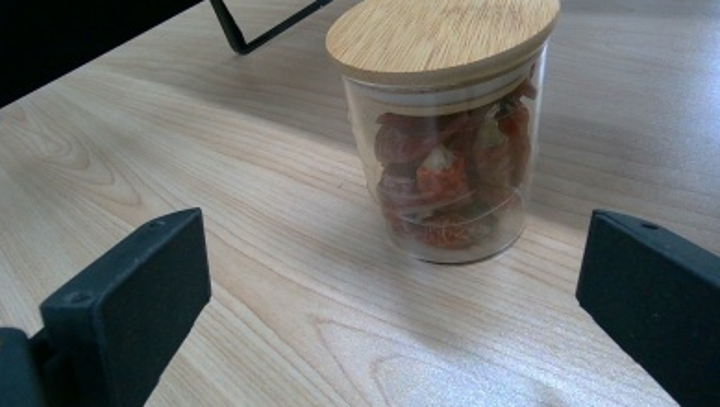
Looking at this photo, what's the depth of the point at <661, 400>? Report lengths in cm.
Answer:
The camera is 10.6 cm from the point at <661, 400>.
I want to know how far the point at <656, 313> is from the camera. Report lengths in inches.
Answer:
2.8 in, roughly.
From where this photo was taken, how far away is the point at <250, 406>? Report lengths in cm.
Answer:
About 12.8 cm.
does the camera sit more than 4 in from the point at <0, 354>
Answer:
Nope.
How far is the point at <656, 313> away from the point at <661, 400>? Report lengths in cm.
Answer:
Approximately 5.4 cm.
